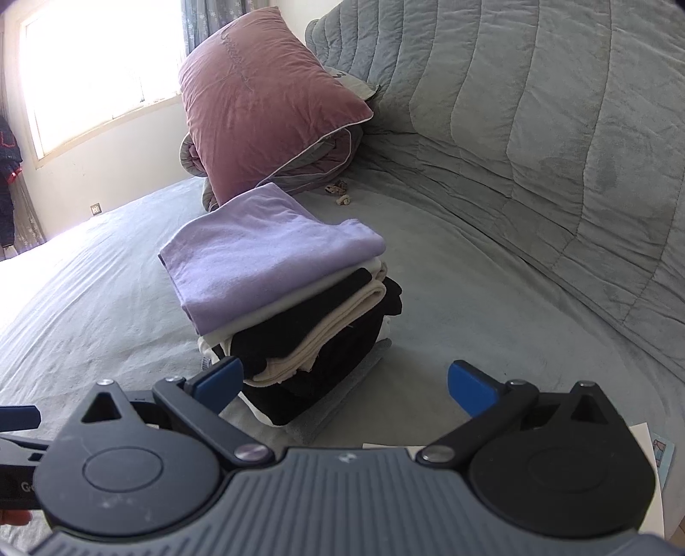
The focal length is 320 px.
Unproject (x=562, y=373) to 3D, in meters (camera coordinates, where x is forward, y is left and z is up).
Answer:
(0.250, -0.212, -0.087)

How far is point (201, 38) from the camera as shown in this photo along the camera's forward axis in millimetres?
1507

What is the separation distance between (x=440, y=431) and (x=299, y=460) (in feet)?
0.703

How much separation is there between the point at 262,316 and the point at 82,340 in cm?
42.0

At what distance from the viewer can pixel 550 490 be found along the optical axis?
4.0 centimetres

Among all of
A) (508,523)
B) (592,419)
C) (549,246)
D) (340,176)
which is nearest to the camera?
(508,523)

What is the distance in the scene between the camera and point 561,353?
0.267m

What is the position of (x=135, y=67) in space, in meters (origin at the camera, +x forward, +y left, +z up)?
(1.602, 1.589, 1.652)

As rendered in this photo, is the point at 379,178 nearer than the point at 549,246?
No

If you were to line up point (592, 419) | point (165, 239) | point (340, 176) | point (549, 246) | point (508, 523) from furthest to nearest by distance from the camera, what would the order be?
point (340, 176), point (165, 239), point (549, 246), point (592, 419), point (508, 523)

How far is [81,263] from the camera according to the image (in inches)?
25.71

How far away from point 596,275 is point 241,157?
655 mm

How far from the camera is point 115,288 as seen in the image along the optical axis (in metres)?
0.508

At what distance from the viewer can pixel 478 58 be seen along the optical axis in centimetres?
39.4

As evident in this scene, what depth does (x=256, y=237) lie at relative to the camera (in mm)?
258

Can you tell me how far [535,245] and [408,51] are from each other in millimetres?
494

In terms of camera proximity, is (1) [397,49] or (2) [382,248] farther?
(1) [397,49]

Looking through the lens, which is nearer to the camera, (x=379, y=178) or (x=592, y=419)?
(x=592, y=419)

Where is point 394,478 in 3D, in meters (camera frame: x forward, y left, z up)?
(0.051, -0.009, -0.036)

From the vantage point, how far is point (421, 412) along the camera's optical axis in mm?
252

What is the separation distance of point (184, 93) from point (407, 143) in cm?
60.1

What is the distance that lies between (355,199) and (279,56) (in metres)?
0.374

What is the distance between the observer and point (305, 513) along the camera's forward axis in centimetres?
4.2
